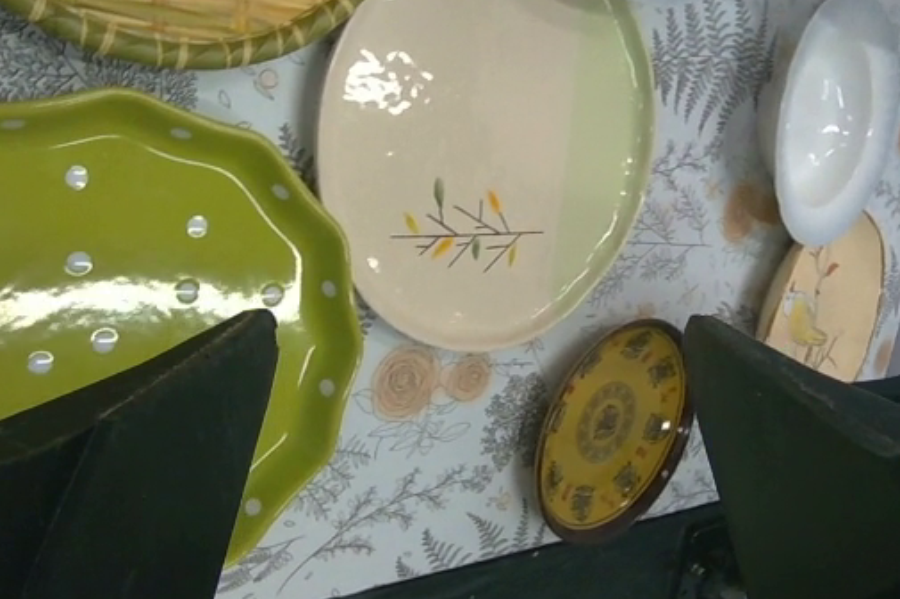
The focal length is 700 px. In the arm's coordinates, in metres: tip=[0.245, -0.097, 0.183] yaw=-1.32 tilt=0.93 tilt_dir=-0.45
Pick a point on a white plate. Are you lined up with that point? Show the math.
White plate: pixel (485, 131)
Where the gripper would land, going straight down: (217, 223)
Gap right in the picture ≈ 0.130 m
Gap up in the picture ≈ 0.029 m
Picture right, in the arm's axes = (cos(yaw), sin(yaw)) = (cos(-1.32), sin(-1.32)) = (0.248, -0.969)
Picture up, in the arm's axes = (-sin(yaw), cos(yaw)) = (0.969, 0.248)
Move = gap right * picture right + gap up * picture up = 0.130 * (0.248, -0.969) + 0.029 * (0.969, 0.248) = (0.060, -0.119) m
Target = tip + move = (0.245, -0.097) + (0.060, -0.119) = (0.305, -0.216) m
Length of the move = sqrt(0.060^2 + (-0.119)^2) = 0.133 m
Lined up (within 0.02 m)? 0.133 >= 0.02, so no
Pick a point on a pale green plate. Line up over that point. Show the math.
Pale green plate: pixel (109, 223)
Where the gripper would land, going straight down: (217, 223)
Gap right in the picture ≈ -0.036 m
Gap up in the picture ≈ 0.004 m
Picture right, in the arm's axes = (cos(yaw), sin(yaw)) = (cos(-1.32), sin(-1.32)) = (0.248, -0.969)
Picture up, in the arm's axes = (-sin(yaw), cos(yaw)) = (0.969, 0.248)
Move = gap right * picture right + gap up * picture up = -0.036 * (0.248, -0.969) + 0.004 * (0.969, 0.248) = (-0.005, 0.036) m
Target = tip + move = (0.245, -0.097) + (-0.005, 0.036) = (0.240, -0.061) m
Length of the move = sqrt((-0.005)^2 + 0.036^2) = 0.036 m
Already lined up (within 0.02 m)? 0.036 >= 0.02, so no
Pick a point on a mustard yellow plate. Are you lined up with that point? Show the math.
Mustard yellow plate: pixel (615, 434)
Where the gripper would land, going straight down: (217, 223)
Gap right in the picture ≈ 0.248 m
Gap up in the picture ≈ -0.173 m
Picture right, in the arm's axes = (cos(yaw), sin(yaw)) = (cos(-1.32), sin(-1.32)) = (0.248, -0.969)
Picture up, in the arm's axes = (-sin(yaw), cos(yaw)) = (0.969, 0.248)
Move = gap right * picture right + gap up * picture up = 0.248 * (0.248, -0.969) + (-0.173) * (0.969, 0.248) = (-0.106, -0.283) m
Target = tip + move = (0.245, -0.097) + (-0.106, -0.283) = (0.139, -0.380) m
Length of the move = sqrt((-0.106)^2 + (-0.283)^2) = 0.302 m
Lined up (within 0.02 m)? 0.302 >= 0.02, so no
